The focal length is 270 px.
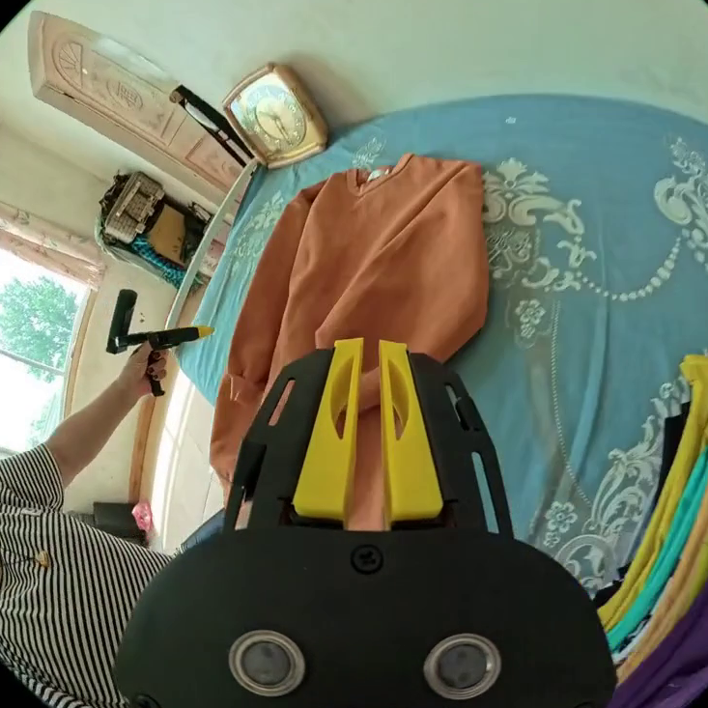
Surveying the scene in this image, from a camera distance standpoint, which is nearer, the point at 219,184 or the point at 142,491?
the point at 219,184

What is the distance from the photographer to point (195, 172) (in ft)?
4.987

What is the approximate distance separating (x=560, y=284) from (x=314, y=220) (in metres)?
0.486

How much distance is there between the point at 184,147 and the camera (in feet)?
4.027

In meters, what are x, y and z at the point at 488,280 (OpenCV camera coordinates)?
(0.183, -0.101, 0.336)

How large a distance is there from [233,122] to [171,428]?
2.537m

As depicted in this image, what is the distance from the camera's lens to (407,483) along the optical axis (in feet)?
0.213

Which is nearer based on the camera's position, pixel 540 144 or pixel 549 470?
pixel 549 470

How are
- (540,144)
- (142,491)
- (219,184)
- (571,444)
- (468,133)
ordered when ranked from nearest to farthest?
1. (571,444)
2. (540,144)
3. (468,133)
4. (219,184)
5. (142,491)

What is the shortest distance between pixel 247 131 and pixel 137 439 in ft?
10.809

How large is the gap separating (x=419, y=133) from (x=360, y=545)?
2.527ft

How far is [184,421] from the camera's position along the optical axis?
210.1cm

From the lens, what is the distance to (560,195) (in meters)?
0.309

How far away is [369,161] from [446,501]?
761mm

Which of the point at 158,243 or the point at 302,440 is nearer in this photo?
the point at 302,440

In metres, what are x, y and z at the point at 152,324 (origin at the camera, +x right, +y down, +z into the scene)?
(-2.231, -0.325, 2.539)

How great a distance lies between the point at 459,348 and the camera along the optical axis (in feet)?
1.133

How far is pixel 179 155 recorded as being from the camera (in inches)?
52.16

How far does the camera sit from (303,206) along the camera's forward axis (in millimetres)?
603

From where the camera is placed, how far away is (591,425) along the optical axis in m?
0.229

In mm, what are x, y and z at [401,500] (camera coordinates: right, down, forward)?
(11, 36, 61)

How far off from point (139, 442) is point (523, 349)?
3.676 m

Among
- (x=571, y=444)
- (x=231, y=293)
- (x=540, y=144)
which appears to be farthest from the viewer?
(x=231, y=293)
